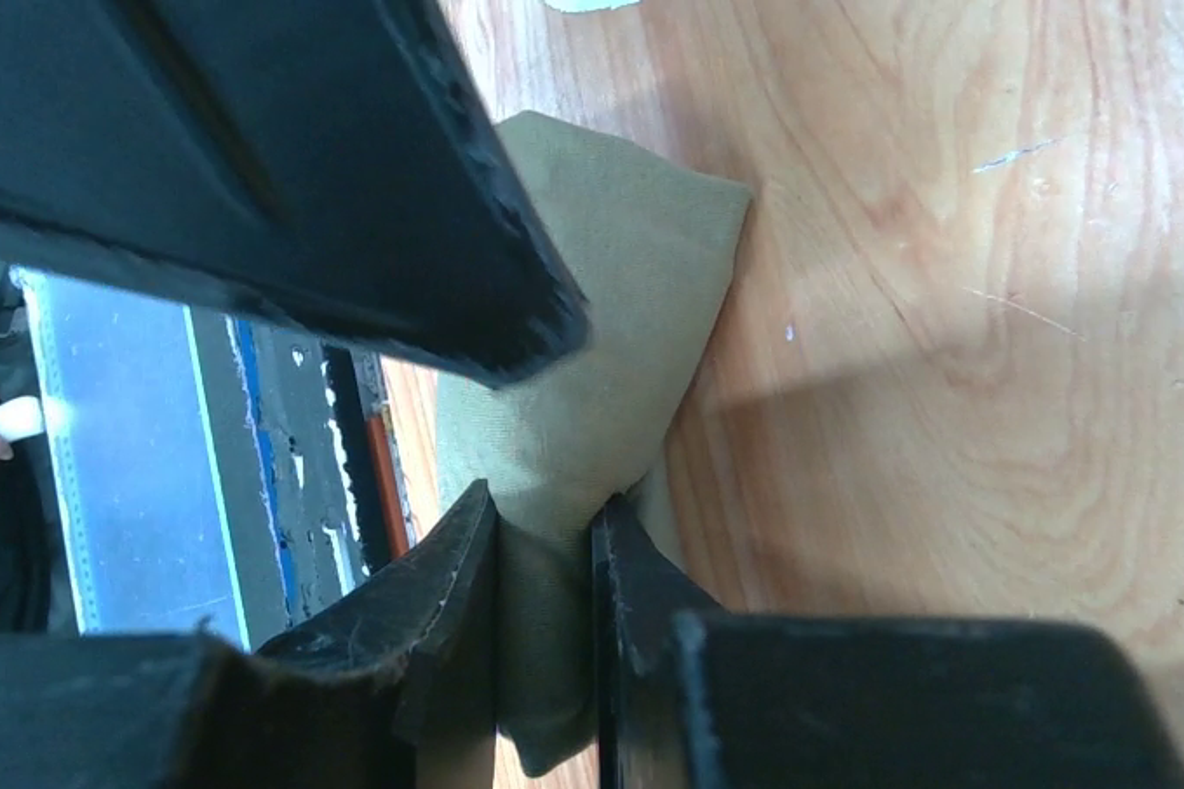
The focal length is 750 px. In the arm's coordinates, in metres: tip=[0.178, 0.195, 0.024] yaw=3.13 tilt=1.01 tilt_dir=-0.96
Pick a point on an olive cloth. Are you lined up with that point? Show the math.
Olive cloth: pixel (556, 436)
Where the gripper would land if lowered straight down: (614, 489)
Gap right in the image ≈ 0.018 m, after correcting for the viewing angle (in raw pixels, the point is left of the landing spot)
Gap up in the image ≈ 0.017 m
Image right, in the arm's axes = (cos(yaw), sin(yaw)) = (cos(3.13), sin(3.13)) = (-1.000, 0.012)
Image up, in the arm's axes = (-sin(yaw), cos(yaw)) = (-0.012, -1.000)
Move = gap right * image right + gap up * image up = 0.018 * (-1.000, 0.012) + 0.017 * (-0.012, -1.000) = (-0.018, -0.017) m
Goal = tip + move = (0.178, 0.195) + (-0.018, -0.017) = (0.160, 0.178) m
Length of the move = sqrt((-0.018)^2 + (-0.017)^2) = 0.025 m
Lined up (within 0.02 m)? 0.025 >= 0.02, so no
